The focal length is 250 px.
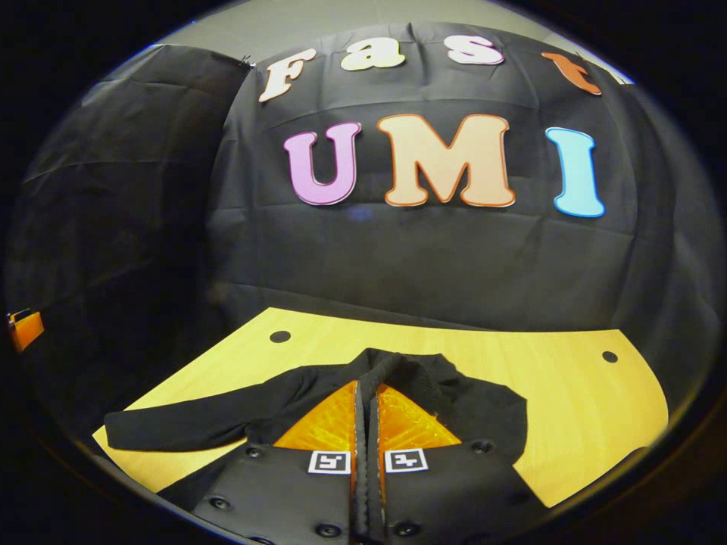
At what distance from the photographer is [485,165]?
22.28 inches

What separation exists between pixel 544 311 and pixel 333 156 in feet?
2.741

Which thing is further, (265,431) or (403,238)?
(403,238)

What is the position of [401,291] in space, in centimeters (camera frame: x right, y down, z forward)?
(11.8, 6.2, 75.9)

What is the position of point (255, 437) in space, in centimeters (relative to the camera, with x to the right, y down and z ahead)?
(-15.2, 25.7, 24.8)

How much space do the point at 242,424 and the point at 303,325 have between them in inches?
15.01

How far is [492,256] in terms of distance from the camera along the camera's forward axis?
0.627m

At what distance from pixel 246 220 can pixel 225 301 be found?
481 mm

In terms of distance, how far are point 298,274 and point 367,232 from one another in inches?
12.53

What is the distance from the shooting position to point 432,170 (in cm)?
62.9

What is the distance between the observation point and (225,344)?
531 millimetres

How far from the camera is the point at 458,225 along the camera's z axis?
64.7 cm

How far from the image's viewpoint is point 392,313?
789mm

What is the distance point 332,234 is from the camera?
799 mm

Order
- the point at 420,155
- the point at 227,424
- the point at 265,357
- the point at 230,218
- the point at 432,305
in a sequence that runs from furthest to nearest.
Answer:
the point at 230,218
the point at 432,305
the point at 420,155
the point at 265,357
the point at 227,424

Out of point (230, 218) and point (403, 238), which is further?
point (230, 218)

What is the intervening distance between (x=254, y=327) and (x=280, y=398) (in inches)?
12.81

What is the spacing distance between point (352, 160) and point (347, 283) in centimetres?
45.1

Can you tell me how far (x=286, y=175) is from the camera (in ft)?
2.593

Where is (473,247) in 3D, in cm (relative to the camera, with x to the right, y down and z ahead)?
(30.5, -8.6, 64.5)

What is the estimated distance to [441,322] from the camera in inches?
28.65

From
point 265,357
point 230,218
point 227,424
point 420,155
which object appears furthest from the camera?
point 230,218

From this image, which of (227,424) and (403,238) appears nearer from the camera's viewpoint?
(227,424)
